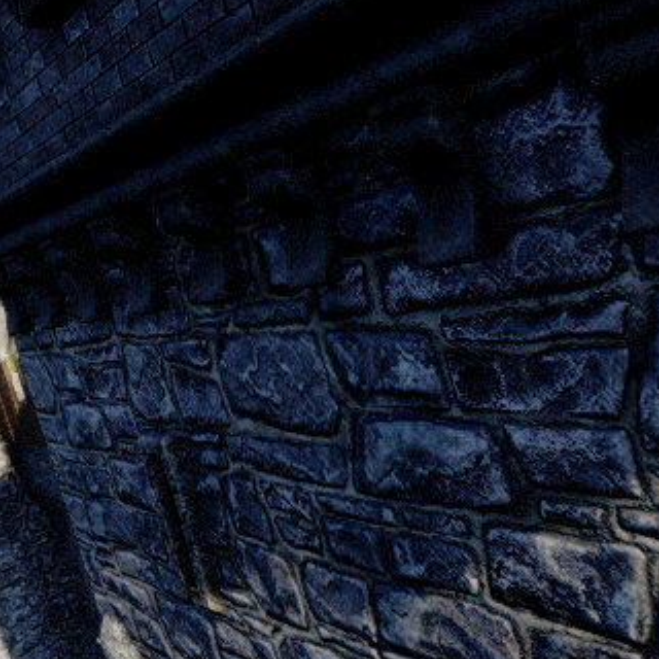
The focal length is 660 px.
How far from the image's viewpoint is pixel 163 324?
5660mm

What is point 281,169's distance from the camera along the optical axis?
3.83 meters

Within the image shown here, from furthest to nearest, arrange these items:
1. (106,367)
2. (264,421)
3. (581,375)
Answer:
(106,367) → (264,421) → (581,375)

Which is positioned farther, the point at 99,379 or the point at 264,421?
the point at 99,379

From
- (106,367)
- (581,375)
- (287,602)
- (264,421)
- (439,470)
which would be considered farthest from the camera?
(106,367)

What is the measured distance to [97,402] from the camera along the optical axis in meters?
6.92

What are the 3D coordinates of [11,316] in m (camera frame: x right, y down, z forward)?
(-3.81, -0.14, 7.54)

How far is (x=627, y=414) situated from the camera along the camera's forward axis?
3.24m

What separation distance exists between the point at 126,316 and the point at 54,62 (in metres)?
2.20

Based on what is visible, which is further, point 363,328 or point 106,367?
point 106,367

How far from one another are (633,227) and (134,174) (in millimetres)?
3343

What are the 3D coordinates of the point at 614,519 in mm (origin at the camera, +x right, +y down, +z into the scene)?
(1408, 969, 3394)

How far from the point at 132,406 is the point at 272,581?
2233 millimetres

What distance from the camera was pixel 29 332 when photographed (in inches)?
302

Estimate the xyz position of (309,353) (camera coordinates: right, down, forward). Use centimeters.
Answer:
(-15, 18, 454)

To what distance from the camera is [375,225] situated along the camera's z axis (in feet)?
12.9

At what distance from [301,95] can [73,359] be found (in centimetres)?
467

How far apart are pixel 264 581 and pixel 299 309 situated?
8.69ft

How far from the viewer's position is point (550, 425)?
350 cm

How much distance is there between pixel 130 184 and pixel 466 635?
3.84 meters

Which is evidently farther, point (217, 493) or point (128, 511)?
point (128, 511)

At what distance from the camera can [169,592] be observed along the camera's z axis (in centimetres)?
696

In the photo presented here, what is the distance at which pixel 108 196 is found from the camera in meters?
4.95
